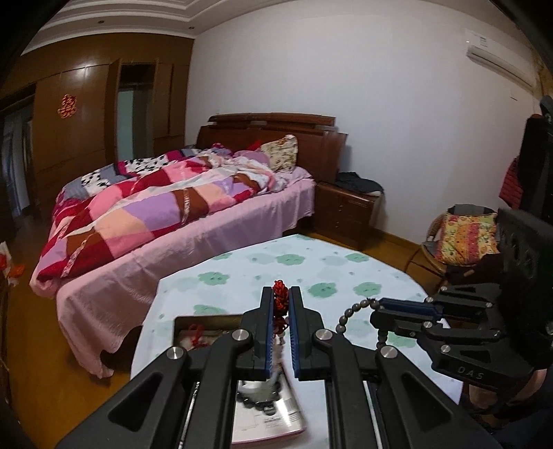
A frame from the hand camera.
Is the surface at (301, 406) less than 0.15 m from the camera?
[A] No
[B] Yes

[A]

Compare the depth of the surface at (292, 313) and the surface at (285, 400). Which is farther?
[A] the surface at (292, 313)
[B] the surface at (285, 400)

[B]

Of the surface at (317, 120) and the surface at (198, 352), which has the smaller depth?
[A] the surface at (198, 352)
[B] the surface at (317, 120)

[A]

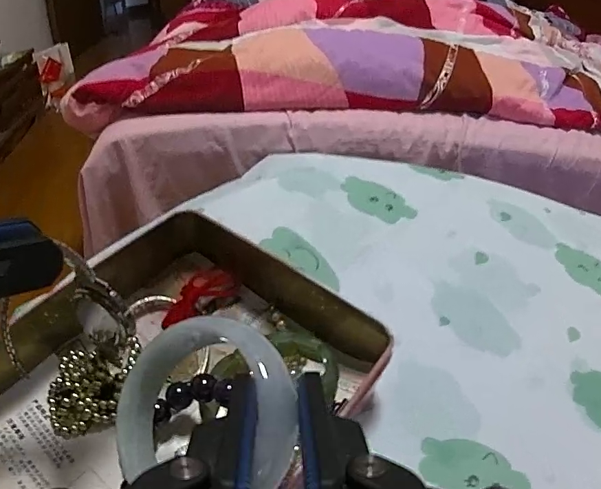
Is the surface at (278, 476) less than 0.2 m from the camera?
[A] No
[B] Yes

[B]

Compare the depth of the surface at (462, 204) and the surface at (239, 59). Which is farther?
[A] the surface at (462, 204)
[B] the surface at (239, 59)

[B]

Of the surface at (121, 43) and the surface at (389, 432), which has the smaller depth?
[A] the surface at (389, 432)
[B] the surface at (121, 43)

[A]

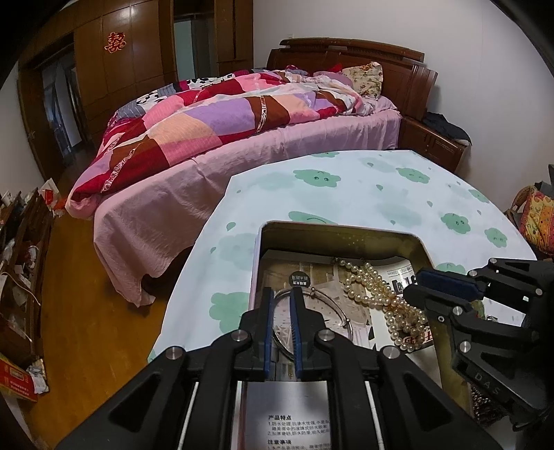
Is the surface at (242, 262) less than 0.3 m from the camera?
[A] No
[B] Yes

[B]

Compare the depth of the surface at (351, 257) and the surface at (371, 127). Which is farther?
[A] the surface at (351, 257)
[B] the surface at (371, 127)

[B]

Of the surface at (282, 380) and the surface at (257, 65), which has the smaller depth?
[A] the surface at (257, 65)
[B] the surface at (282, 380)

[B]

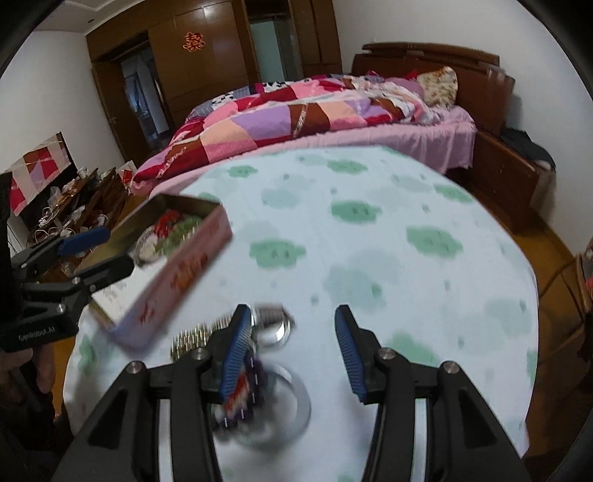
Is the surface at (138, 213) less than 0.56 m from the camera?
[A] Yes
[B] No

[A]

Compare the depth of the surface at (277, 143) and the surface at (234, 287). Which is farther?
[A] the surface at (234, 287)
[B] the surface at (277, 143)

[B]

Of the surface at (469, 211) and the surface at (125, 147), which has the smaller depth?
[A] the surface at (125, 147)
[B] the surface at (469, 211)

[B]

